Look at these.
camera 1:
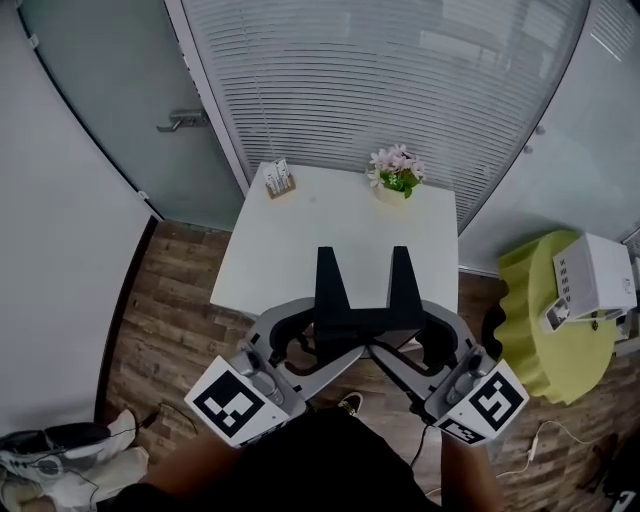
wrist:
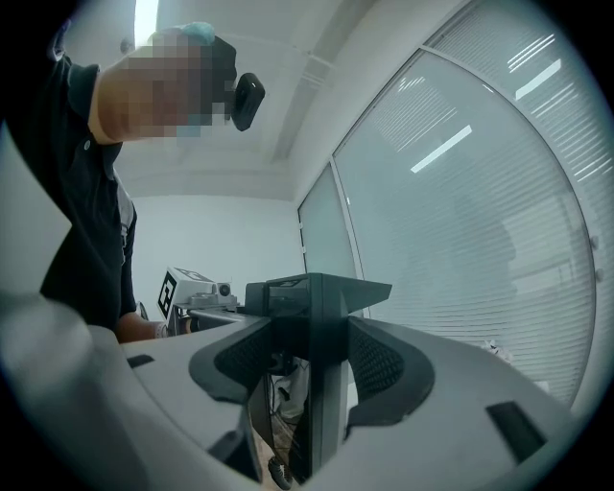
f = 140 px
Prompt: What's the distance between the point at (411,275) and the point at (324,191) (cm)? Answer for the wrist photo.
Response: 105 cm.

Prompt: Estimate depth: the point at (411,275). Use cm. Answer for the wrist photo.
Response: 62 cm.

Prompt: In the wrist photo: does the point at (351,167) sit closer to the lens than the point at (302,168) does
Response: Yes.

